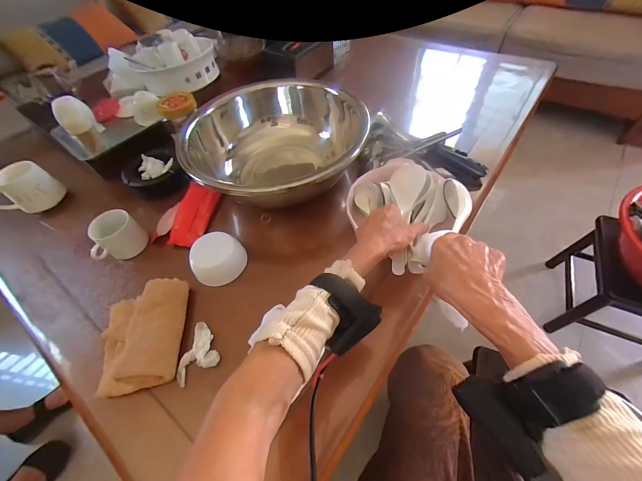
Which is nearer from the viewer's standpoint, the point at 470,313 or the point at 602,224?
the point at 470,313

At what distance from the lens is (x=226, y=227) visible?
65.4 cm

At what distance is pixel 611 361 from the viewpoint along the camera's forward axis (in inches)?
31.76

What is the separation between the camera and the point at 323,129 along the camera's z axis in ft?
2.014

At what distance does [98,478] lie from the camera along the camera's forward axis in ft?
2.482

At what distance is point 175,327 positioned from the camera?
417 millimetres

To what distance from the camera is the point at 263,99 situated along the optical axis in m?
0.586

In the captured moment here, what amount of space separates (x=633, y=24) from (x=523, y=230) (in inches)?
43.95

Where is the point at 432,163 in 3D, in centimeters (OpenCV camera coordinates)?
(23.6, -16.4, 58.7)

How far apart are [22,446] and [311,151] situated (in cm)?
115.6

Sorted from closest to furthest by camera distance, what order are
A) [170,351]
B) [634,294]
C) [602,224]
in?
[170,351]
[634,294]
[602,224]

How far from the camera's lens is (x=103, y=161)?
620 millimetres

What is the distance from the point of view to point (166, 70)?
70.8 cm

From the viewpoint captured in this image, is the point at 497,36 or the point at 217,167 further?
the point at 497,36

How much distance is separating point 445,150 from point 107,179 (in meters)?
0.782

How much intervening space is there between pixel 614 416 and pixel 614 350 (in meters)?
0.900

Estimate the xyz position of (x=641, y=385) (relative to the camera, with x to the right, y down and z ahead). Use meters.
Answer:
(0.863, 0.391, 0.743)

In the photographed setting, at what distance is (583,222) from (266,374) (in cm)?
134.9

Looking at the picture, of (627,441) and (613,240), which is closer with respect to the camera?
(627,441)

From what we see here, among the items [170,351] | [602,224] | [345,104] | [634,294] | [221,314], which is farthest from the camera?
[602,224]

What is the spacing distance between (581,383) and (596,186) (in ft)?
4.629

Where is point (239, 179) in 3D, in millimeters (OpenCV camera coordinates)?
(-190, -141, 639)

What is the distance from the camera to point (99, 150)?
24.93 inches
